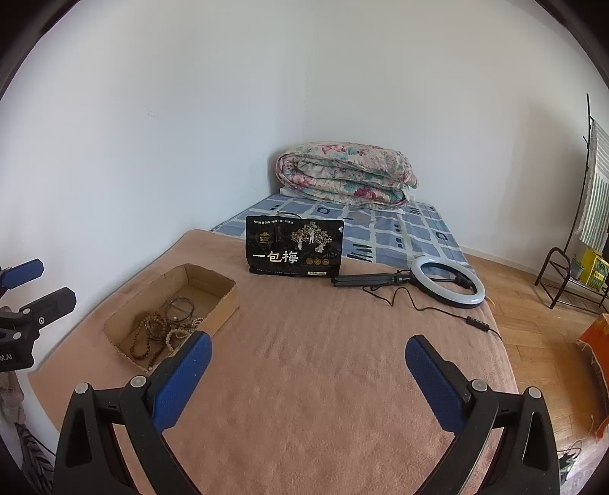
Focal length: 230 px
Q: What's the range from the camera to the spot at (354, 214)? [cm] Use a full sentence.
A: The distance from the camera to the spot at (354, 214) is 108.1 centimetres.
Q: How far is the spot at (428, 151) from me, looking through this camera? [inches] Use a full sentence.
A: The depth of the spot at (428, 151) is 51.4 inches.
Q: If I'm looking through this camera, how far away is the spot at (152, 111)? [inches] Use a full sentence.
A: In camera coordinates, the spot at (152, 111) has a depth of 17.2 inches.
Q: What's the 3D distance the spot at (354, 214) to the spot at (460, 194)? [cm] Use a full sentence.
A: distance from the spot at (354, 214) to the spot at (460, 194) is roughly 96.0 centimetres
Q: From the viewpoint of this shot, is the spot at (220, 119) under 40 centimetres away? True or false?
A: false
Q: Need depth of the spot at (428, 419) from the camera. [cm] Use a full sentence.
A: The spot at (428, 419) sits 27.3 centimetres from the camera.
